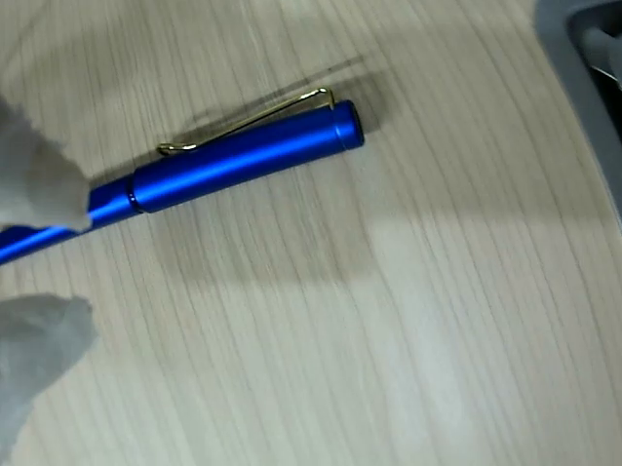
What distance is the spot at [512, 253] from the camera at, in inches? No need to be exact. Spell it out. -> Five inches
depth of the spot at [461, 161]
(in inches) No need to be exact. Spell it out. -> Five inches
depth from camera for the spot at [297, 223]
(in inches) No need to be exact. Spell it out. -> Six inches
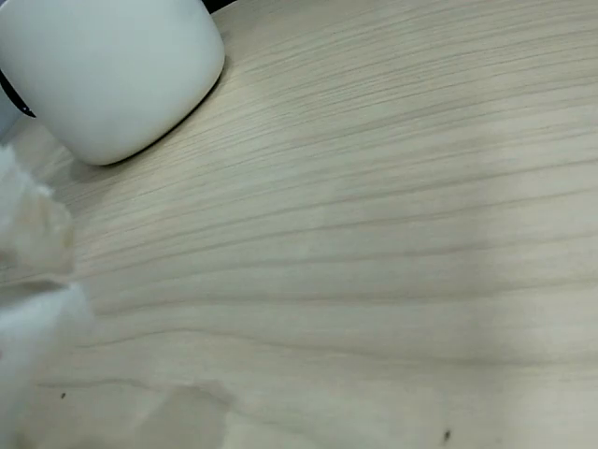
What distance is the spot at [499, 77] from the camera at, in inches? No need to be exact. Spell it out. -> Four inches
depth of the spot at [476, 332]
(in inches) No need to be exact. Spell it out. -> Three inches
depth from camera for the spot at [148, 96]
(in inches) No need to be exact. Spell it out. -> Six inches
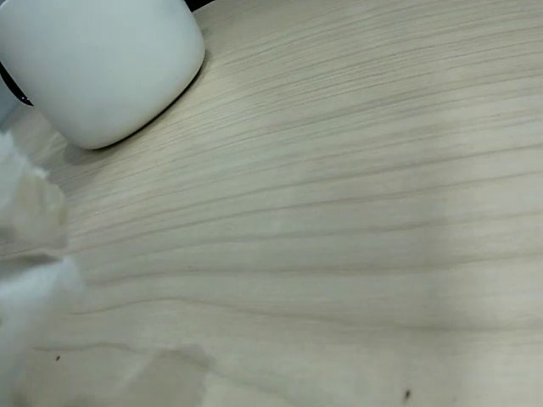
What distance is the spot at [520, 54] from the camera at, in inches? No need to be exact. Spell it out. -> Four inches
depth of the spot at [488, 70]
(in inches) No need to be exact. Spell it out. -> Four inches
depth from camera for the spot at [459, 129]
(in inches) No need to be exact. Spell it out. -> Four inches
